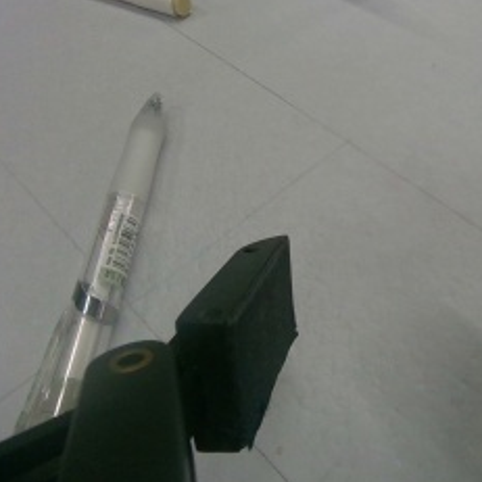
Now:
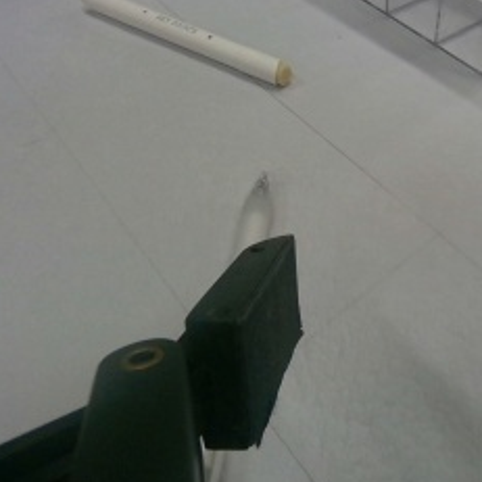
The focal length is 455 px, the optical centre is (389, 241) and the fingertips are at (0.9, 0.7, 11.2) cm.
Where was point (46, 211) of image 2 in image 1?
out of view
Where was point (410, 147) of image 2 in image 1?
[317, 63]
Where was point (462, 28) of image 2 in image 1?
out of view
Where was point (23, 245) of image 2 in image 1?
out of view
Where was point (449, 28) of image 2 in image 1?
out of view
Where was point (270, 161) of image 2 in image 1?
[169, 89]
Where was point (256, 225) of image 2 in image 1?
[145, 142]
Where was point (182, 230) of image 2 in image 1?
[65, 157]
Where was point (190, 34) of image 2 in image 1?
out of view
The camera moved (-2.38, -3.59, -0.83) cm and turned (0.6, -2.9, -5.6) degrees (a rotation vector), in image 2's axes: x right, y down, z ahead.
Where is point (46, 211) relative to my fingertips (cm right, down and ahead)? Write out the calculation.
Match in image 1: out of view, so can't triangulate
Depth ≈ 18.5 cm
Right of the camera ≈ -14.1 cm
Down from the camera ≈ -1.2 cm
From the fingertips = (right, down, depth) − fingertips = (-14.1, -1.2, 18.5) − (0.9, 0.7, 11.2) = (-15.0, -1.9, 7.3) cm
If I closed now, would that point be between the fingertips? no
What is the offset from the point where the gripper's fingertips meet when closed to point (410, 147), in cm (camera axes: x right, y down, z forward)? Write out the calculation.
Match in image 1: (317, 63)
Lens distortion: small
Without the rotation = (317, 63) rotated by (-0.6, 2.9, 5.6) degrees = (358, 64)
Shift in y = 64 − 147 = -83 px
Pixels from centre = 64 − 241 = -177 px
Depth = (focal length × move down − pixels from centre × move ahead) / shift = (455 × (-3.59) − (-177) × (-0.83)) / (-83) = (-1633.45 − 146.91) / (-83) = -1780.36 / (-83) = 21.5 cm
Right of the camera = (x − centre x) × depth / focal length = (410 − 389) × 21.5 / 455 = 1.0 cm
Down from the camera = (y − centre y) × depth / focal length = (147 − 241) × 21.5 / 455 = -4.4 cm
From the fingertips = (right, down, depth) − fingertips = (1.0, -4.4, 21.5) − (0.9, 0.7, 11.2) = (0.1, -5.1, 10.3) cm
If I closed now, would that point be between the fingertips? no
